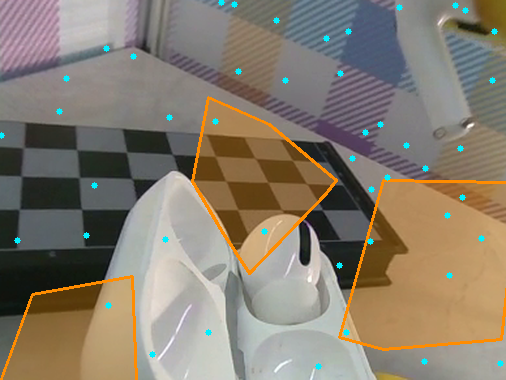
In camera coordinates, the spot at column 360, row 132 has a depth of 727 mm.
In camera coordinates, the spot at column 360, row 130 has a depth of 725 mm.
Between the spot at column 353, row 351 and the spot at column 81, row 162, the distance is 388 mm.
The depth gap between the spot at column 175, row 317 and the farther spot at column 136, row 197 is 343 mm.
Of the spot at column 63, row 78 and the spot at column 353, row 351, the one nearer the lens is the spot at column 353, row 351.
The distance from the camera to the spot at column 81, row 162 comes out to 430 mm.
